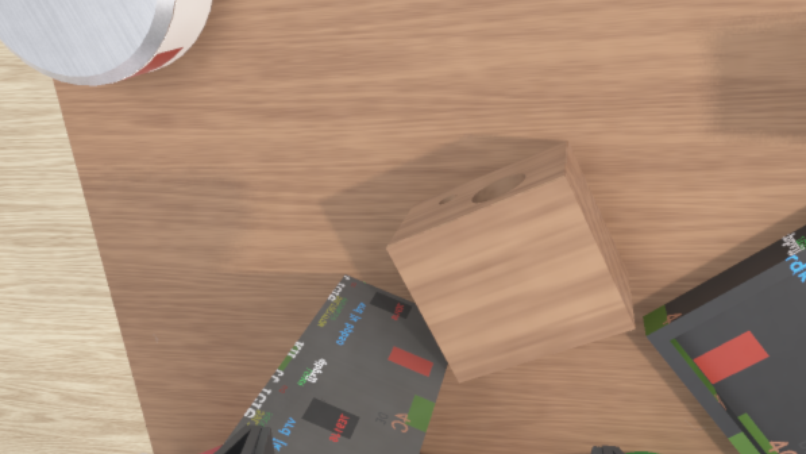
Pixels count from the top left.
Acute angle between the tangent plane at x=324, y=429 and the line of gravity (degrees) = 0
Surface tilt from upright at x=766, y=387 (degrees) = 90
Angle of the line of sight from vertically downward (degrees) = 27
